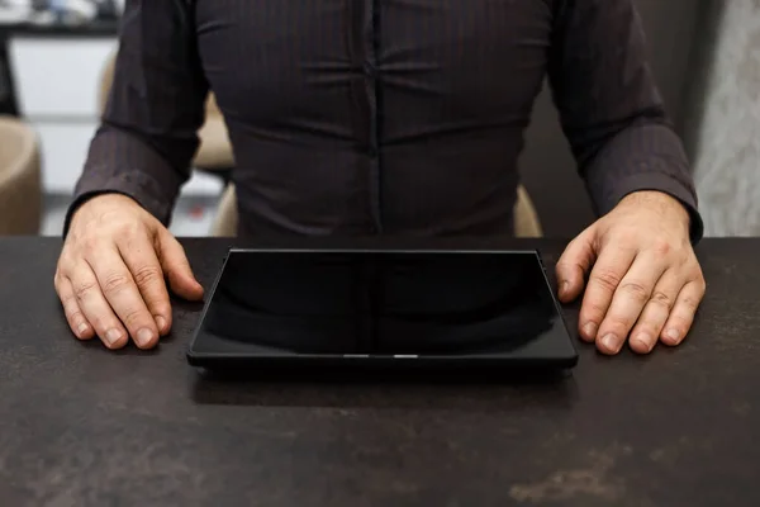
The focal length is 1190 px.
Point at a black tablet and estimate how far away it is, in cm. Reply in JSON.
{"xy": [381, 311], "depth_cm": 104.4}
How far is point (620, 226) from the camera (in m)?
1.187
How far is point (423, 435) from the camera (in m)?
0.937
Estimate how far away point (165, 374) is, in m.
1.006
